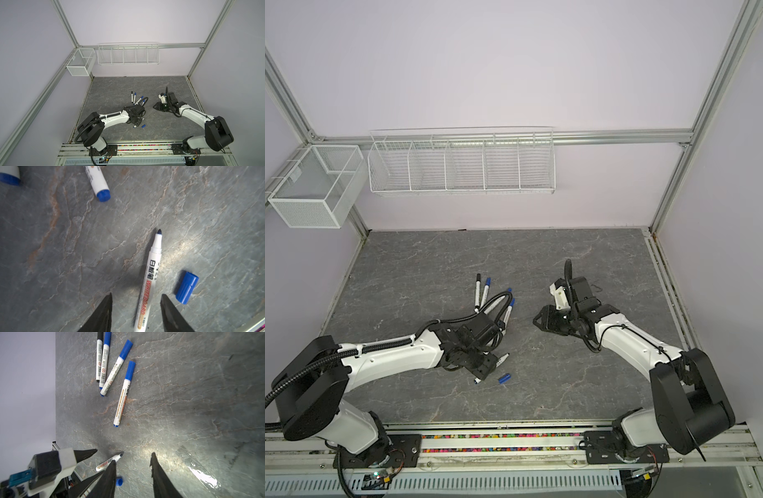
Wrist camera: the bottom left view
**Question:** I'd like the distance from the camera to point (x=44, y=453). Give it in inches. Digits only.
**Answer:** 5.0

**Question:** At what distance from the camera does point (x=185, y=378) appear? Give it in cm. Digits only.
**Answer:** 13.8

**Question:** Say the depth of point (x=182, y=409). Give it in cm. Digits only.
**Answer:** 14.2

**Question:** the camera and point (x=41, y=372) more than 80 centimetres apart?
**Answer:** no

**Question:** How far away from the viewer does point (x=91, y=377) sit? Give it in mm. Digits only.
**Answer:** 296

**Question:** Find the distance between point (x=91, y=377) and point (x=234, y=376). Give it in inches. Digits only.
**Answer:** 12.6

